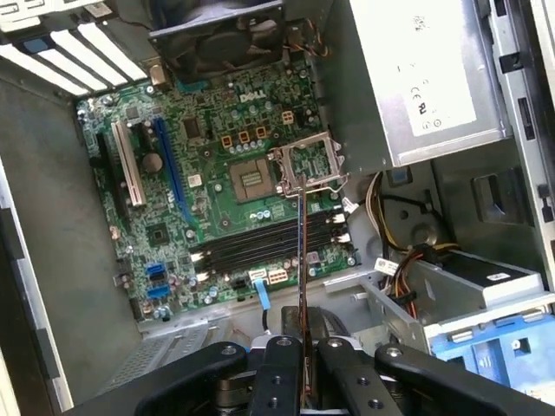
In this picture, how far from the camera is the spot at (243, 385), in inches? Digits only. 4.1
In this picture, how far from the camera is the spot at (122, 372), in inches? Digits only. 11.7
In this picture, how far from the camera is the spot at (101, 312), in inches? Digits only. 12.2
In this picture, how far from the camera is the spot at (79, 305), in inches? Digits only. 11.1
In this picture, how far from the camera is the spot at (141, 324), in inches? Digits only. 14.4
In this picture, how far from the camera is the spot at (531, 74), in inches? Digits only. 8.2
